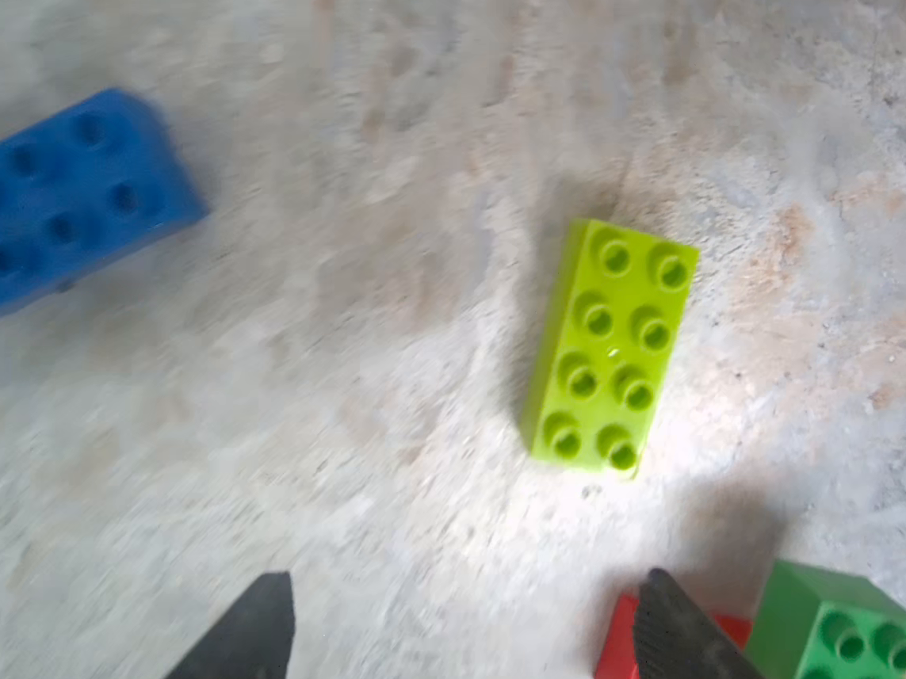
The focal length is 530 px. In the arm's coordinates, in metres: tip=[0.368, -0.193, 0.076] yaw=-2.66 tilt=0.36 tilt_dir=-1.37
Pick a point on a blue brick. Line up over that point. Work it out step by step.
Blue brick: at (40, 209)
Spot straight below the gripper: (444, 442)
Gap right in the picture ≈ -0.091 m
Gap up in the picture ≈ 0.063 m
Picture right, in the arm's axes = (cos(yaw), sin(yaw)) = (cos(-2.66), sin(-2.66)) = (-0.886, -0.463)
Picture up, in the arm's axes = (-sin(yaw), cos(yaw)) = (0.463, -0.886)
Move = gap right × picture right + gap up × picture up = -0.091 × (-0.886, -0.463) + 0.063 × (0.463, -0.886) = (0.110, -0.014) m
Target = tip + move = (0.368, -0.193) + (0.110, -0.014) = (0.478, -0.207) m
Distance to move = √(0.110² + (-0.014)²) = 0.111 m
Lined up before the move (within 0.02 m)? 0.111 ≥ 0.02, so no
